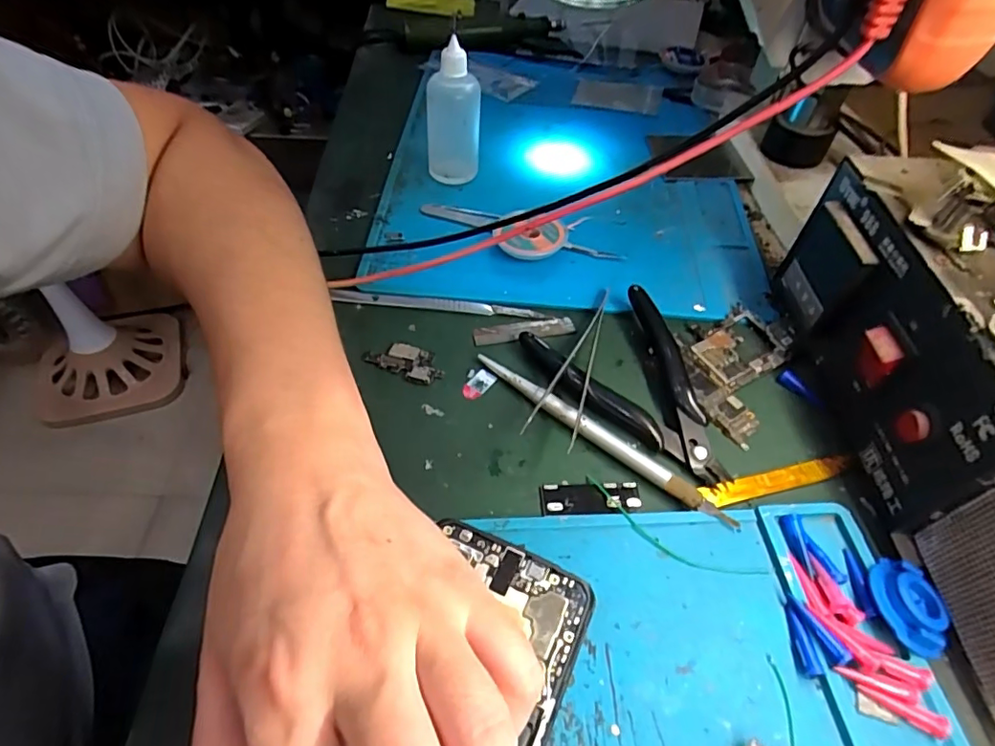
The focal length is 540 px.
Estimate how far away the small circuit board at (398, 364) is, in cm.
28.2
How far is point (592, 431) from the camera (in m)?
0.250
